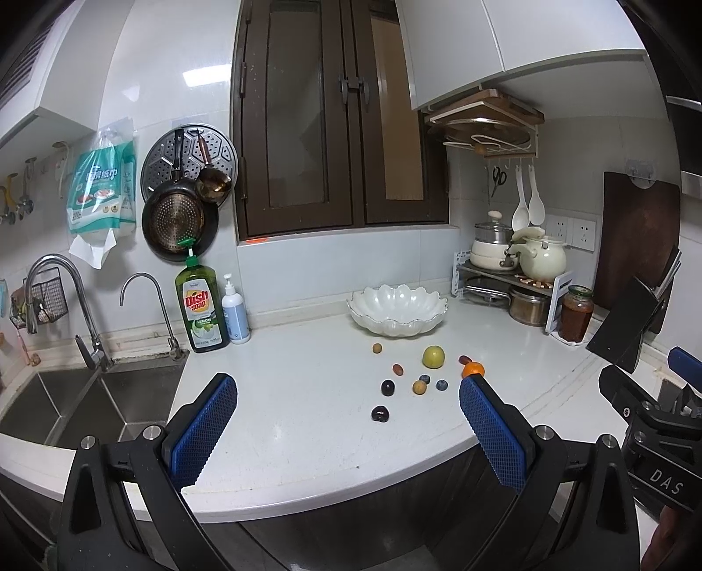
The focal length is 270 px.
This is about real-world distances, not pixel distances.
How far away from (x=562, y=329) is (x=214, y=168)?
1022 mm

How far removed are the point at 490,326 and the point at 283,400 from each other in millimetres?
589

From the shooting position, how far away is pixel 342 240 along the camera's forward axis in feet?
2.590

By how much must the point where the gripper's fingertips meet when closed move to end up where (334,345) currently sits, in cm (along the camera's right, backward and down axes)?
(-3.2, -52.5, 8.3)

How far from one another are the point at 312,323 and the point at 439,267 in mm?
501

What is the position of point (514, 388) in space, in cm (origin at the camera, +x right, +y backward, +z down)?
(32.9, -43.9, 17.9)

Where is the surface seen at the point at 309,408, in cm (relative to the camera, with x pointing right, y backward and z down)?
(-6.8, -44.5, 19.6)

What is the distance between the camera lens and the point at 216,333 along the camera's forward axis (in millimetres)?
633

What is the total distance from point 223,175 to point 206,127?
0.163 meters

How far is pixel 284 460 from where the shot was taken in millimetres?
335

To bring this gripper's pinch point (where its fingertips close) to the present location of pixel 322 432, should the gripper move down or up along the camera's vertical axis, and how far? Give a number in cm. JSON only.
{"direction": "down", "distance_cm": 18.0}

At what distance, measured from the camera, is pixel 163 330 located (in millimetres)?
659

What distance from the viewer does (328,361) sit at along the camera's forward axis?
0.591 metres

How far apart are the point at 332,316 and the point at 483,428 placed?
747mm

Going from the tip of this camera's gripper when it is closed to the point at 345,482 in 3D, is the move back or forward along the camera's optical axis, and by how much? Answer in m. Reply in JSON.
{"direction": "forward", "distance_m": 0.169}

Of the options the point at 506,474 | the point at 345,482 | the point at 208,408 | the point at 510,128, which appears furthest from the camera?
the point at 510,128

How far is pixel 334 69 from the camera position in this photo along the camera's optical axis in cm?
65.8

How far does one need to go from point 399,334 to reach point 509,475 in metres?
0.594

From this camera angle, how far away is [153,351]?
631 millimetres

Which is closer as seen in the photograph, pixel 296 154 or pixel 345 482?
pixel 345 482

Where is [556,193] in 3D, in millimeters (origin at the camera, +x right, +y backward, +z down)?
(665, -620, -331)

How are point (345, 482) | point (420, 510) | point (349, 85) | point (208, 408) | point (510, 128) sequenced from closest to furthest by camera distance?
point (208, 408) → point (345, 482) → point (420, 510) → point (510, 128) → point (349, 85)

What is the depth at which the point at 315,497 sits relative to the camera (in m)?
0.278

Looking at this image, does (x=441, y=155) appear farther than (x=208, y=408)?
Yes

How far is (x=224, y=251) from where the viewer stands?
68.3cm

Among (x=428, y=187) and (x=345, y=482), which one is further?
(x=428, y=187)

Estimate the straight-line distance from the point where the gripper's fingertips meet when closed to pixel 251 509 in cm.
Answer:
29.4
